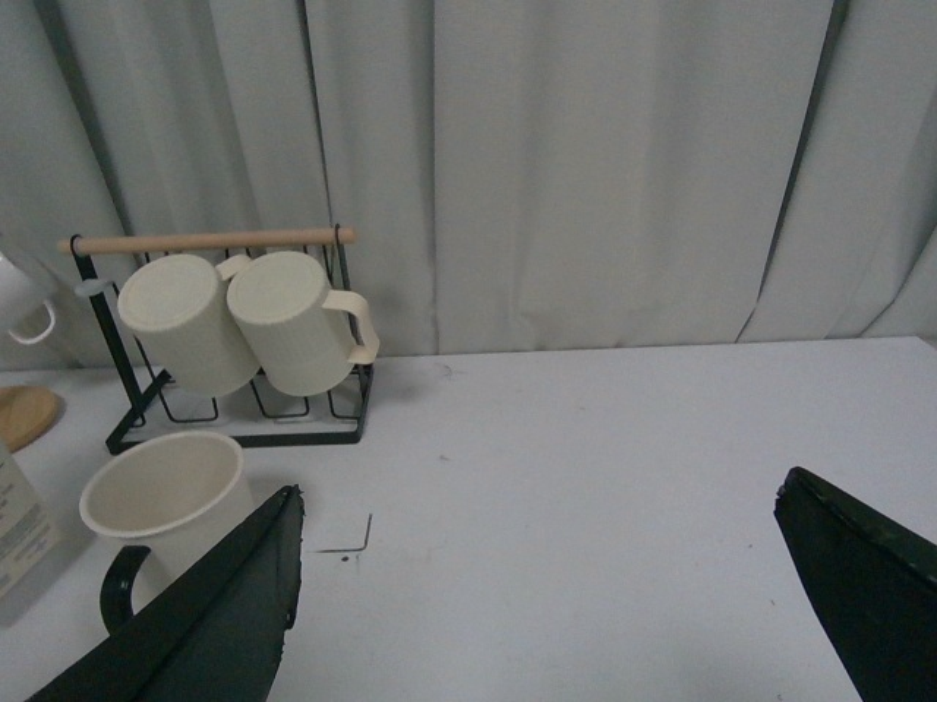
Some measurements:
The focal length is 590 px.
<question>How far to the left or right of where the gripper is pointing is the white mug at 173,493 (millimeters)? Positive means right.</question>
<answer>-215</answer>
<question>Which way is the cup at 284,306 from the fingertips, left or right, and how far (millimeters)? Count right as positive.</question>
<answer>-142</answer>
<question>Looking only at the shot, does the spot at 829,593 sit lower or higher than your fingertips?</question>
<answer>lower</answer>
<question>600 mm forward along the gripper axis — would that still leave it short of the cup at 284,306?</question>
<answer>no</answer>
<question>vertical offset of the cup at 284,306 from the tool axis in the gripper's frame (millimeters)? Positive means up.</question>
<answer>-108</answer>
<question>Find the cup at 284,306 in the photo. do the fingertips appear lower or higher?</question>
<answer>lower</answer>
